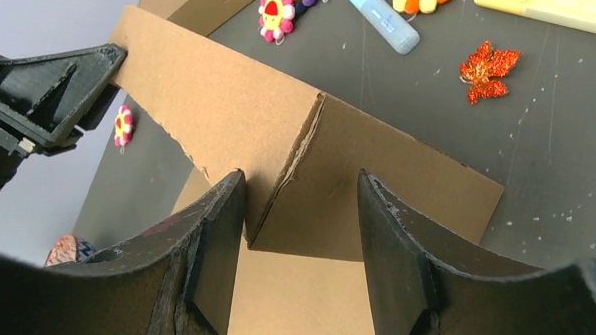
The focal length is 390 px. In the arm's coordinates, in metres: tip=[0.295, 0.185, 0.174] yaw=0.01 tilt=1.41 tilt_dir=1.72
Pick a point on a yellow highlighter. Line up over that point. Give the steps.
Yellow highlighter: pixel (591, 13)
Spot straight below the gripper: (303, 180)
Error right in the image ≈ 0.112 m
Error up in the image ≈ 0.126 m
Image right, in the arm's axes = (cos(yaw), sin(yaw)) = (cos(0.01), sin(0.01)) = (1.000, 0.010)
Image up, in the arm's axes = (-sin(yaw), cos(yaw)) = (-0.010, 1.000)
Move = error right × image right + error up × image up = 0.112 × (1.000, 0.010) + 0.126 × (-0.010, 1.000) = (0.111, 0.127) m
Goal = tip + move = (0.295, 0.185) + (0.111, 0.127) = (0.406, 0.312) m
Distance to move = √(0.111² + 0.127²) = 0.169 m
Lined up already (within 0.02 m)? 0.169 ≥ 0.02, so no
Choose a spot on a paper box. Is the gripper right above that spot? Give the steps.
Paper box: pixel (236, 113)
Spot straight below the gripper: (303, 180)
Error right in the image ≈ -0.024 m
Error up in the image ≈ 0.031 m
Image right, in the arm's axes = (cos(yaw), sin(yaw)) = (cos(0.01), sin(0.01)) = (1.000, 0.010)
Image up, in the arm's axes = (-sin(yaw), cos(yaw)) = (-0.010, 1.000)
Move = error right × image right + error up × image up = -0.024 × (1.000, 0.010) + 0.031 × (-0.010, 1.000) = (-0.024, 0.031) m
Goal = tip + move = (0.295, 0.185) + (-0.024, 0.031) = (0.271, 0.216) m
Distance to move = √((-0.024)² + 0.031²) = 0.039 m
Lined up (within 0.02 m)? 0.039 ≥ 0.02, so no
